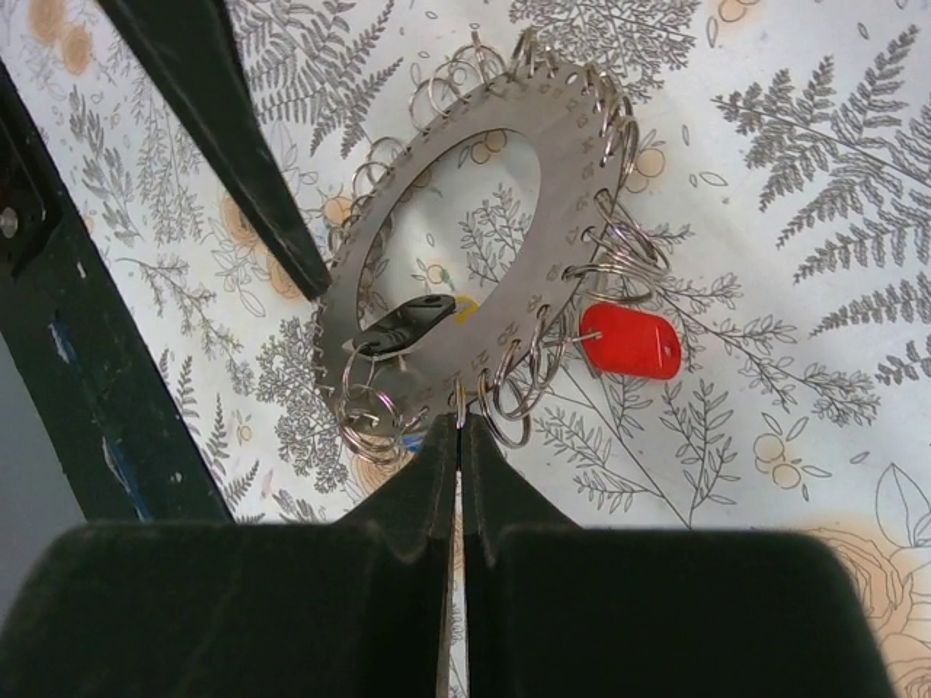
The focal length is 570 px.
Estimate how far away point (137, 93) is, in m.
0.318
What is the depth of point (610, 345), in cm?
18.6
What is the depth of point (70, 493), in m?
0.379
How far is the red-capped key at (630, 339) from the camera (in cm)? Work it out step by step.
Physical span: about 2.2 cm
Edge pixels: (626, 374), (635, 310)
Span in the image = sqrt((635 - 626)^2 + (374 - 310)^2) = 65 px
Depth = focal length * physical span / span in the image = 570 * 2.2 / 65 = 19.3 cm
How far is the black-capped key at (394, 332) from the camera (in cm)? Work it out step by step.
Physical span: about 3.8 cm
Edge pixels: (362, 354), (451, 295)
Span in the image = sqrt((451 - 362)^2 + (354 - 295)^2) = 107 px
Depth = focal length * physical span / span in the image = 570 * 3.8 / 107 = 20.2 cm
